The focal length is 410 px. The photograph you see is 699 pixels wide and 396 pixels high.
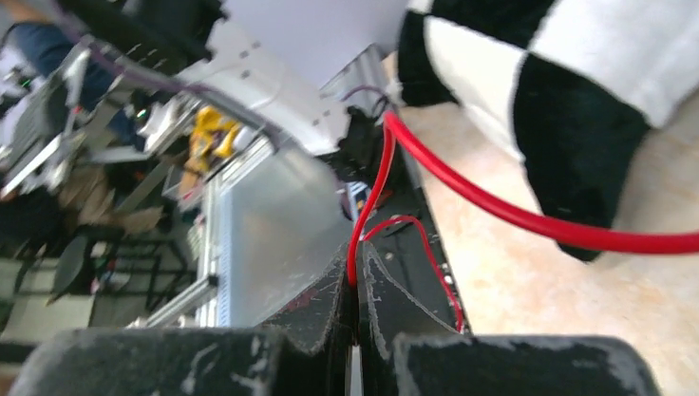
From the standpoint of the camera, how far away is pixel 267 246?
81.9 centimetres

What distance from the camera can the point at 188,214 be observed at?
2.951 metres

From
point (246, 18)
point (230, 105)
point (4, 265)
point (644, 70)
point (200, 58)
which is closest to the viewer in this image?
point (644, 70)

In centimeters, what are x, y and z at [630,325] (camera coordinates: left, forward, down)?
(-25.6, 36.1, 11.6)

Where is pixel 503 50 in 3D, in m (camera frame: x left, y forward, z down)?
(-0.143, 0.371, -0.136)

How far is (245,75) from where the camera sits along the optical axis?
0.416 metres

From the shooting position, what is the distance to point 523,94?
361 mm

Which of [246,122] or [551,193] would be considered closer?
[551,193]

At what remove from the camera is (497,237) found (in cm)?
48.5

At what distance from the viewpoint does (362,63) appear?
31.68 inches

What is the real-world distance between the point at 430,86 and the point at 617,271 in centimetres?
34.8

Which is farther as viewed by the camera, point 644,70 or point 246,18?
point 246,18

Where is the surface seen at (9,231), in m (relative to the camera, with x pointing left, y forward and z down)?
(1.886, 2.348, 0.184)

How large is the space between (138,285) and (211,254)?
6.961ft

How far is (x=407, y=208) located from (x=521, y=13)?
301mm

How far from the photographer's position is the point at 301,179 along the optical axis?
2.672 ft

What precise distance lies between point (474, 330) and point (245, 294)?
49.0 centimetres

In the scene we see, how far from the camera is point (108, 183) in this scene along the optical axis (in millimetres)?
2901

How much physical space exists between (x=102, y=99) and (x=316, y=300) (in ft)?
2.827

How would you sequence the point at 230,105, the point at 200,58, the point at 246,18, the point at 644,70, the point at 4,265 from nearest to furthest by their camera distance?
the point at 644,70, the point at 200,58, the point at 246,18, the point at 230,105, the point at 4,265

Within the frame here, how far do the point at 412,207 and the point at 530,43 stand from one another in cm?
28.6

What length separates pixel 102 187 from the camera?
285.1 cm

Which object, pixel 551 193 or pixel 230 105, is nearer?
pixel 551 193
